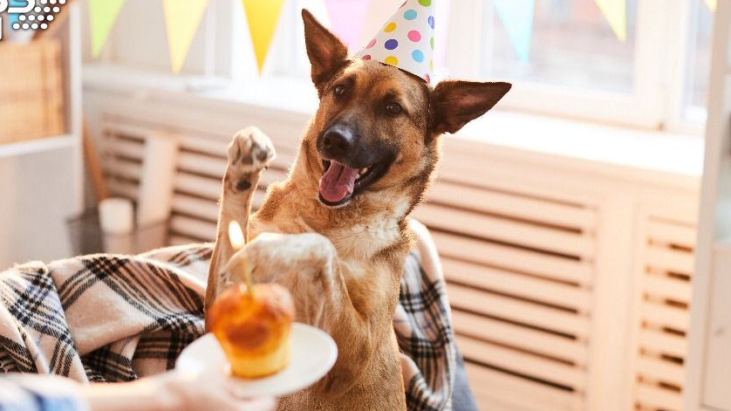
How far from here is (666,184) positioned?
2372mm

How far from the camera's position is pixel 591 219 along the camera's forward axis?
98.9 inches

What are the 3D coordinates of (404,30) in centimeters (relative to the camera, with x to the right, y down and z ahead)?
(5, -23, 134)

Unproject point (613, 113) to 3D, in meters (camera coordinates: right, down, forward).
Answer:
(0.68, -0.25, 2.82)

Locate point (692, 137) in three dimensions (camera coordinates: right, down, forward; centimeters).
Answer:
(86, -18, 269)

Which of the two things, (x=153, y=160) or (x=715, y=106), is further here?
(x=153, y=160)

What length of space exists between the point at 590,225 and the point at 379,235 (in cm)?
133

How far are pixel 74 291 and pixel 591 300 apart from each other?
1443 millimetres

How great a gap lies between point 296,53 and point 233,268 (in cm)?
243

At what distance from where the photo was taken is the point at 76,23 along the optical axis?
9.93 ft

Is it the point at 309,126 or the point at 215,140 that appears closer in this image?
the point at 309,126

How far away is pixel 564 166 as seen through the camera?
250 centimetres

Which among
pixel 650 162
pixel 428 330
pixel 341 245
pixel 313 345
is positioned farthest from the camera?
pixel 650 162

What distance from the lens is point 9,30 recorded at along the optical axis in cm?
294

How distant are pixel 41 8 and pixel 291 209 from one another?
6.24 feet

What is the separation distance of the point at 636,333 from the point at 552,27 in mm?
947

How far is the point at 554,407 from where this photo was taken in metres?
2.69

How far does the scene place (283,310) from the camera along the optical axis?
0.98m

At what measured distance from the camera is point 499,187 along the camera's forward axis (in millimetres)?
2641

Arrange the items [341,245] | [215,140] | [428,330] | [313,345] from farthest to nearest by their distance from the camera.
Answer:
[215,140] > [428,330] > [341,245] > [313,345]

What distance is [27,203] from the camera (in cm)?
333

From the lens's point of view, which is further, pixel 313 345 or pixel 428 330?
pixel 428 330

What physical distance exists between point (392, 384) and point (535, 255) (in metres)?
1.32
